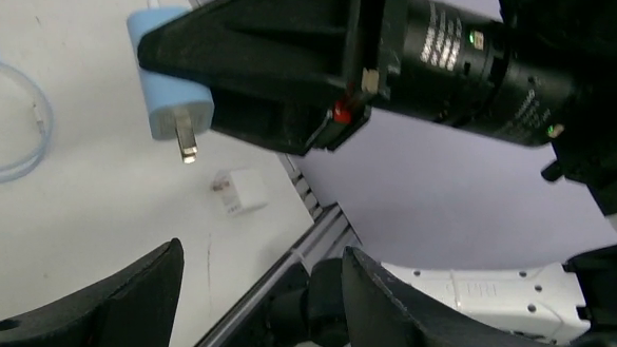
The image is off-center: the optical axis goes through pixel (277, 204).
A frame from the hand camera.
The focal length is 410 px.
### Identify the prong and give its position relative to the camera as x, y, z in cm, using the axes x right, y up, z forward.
[-4.0, 3.5, 17.1]

